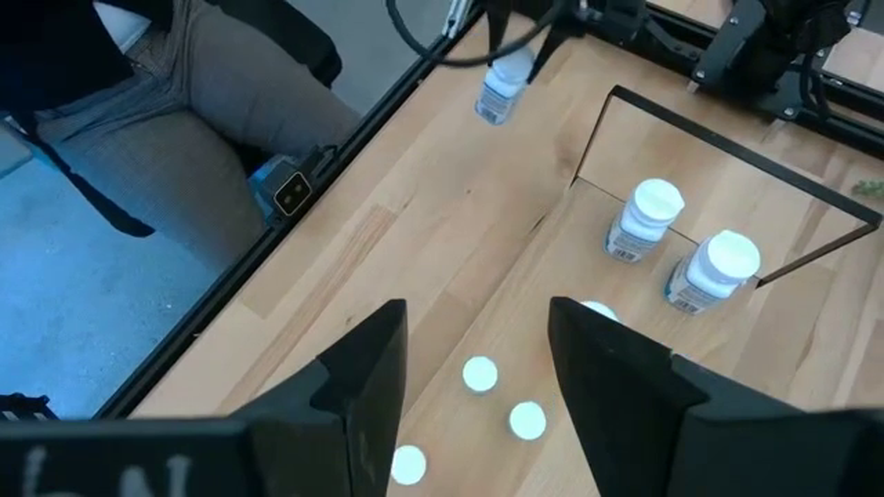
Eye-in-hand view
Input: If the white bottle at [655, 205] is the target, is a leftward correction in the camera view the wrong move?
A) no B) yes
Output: B)
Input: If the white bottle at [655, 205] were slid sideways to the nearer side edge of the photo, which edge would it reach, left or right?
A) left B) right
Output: B)
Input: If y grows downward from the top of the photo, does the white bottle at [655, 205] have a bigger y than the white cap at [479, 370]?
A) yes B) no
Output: B)
